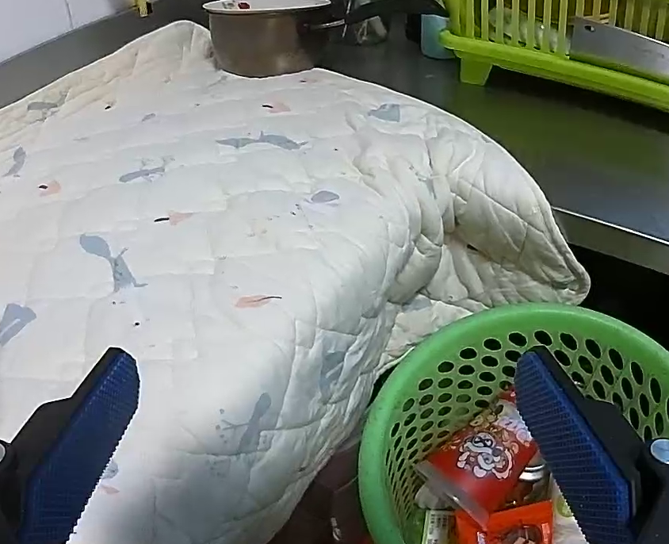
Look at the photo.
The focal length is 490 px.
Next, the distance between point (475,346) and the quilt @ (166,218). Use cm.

My estimate is 27.6cm.

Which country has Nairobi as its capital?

Kenya

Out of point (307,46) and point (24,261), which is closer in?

point (24,261)

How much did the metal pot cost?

Can't tell from the photo

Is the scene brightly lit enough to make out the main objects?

Yes, they are clearly visible

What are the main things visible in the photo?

A quilt, green basket with packets, metal pot, green rack, counter and gripper fingers

